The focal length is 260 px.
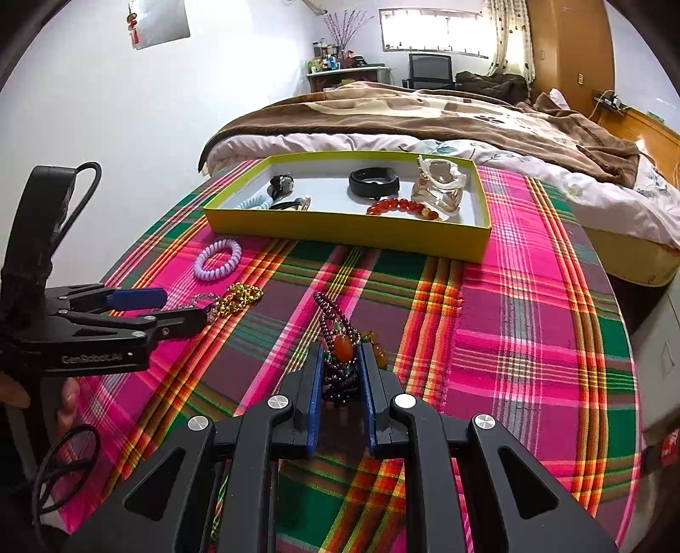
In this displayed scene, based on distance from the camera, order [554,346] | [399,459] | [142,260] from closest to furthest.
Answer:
[399,459]
[554,346]
[142,260]

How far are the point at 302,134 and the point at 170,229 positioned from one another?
0.539m

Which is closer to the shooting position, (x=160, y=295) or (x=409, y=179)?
(x=160, y=295)

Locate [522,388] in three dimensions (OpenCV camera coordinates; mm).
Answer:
(108, 60, 117)

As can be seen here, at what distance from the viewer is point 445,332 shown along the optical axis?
0.503ft

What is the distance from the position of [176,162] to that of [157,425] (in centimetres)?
156.2

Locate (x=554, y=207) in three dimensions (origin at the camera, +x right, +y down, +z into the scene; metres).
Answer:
(0.275, -0.099, 0.235)

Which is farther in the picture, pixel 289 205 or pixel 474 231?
pixel 289 205

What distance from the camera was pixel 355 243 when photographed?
21.9cm

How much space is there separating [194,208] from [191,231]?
0.077 meters

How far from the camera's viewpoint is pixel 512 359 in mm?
131

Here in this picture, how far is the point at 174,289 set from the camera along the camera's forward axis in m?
0.218

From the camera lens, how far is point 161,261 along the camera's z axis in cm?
25.7

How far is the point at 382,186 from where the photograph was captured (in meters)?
0.255

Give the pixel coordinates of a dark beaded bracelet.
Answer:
(336,328)

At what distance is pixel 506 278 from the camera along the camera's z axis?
0.175 meters

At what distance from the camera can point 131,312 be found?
0.204 m

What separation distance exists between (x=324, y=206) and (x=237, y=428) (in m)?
0.243
